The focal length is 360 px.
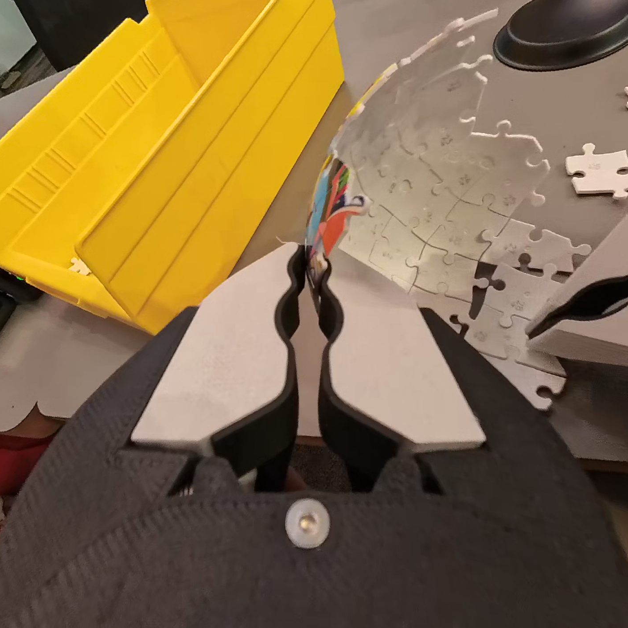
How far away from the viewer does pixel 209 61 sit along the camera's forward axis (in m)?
0.351

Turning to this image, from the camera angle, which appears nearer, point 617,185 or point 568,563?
point 568,563

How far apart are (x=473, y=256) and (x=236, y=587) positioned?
0.173m

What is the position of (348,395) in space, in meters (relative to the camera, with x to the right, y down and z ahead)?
(0.007, 0.016, 0.073)

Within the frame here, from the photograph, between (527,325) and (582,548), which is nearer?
(582,548)

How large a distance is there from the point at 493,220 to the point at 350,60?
0.258 metres

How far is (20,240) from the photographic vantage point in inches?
11.41

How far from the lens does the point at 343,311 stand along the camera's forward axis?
9.3cm

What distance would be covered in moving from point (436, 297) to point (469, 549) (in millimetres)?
145

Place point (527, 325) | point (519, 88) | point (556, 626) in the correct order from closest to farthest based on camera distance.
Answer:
1. point (556, 626)
2. point (527, 325)
3. point (519, 88)

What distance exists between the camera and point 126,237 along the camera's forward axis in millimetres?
169

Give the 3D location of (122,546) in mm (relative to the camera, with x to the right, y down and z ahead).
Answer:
(-25, 30, 50)

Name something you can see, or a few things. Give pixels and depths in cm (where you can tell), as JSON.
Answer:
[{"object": "partly built puzzle ball", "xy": [437, 172], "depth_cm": 16.0}, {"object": "black dome stand", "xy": [571, 25], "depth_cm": 22.2}, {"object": "yellow bin", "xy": [161, 126]}]

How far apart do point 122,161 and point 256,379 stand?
1.173ft

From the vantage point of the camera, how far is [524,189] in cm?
16.2

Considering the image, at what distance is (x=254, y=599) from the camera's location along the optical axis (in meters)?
0.046

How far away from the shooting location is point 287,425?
78mm

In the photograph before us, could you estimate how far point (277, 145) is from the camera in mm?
251
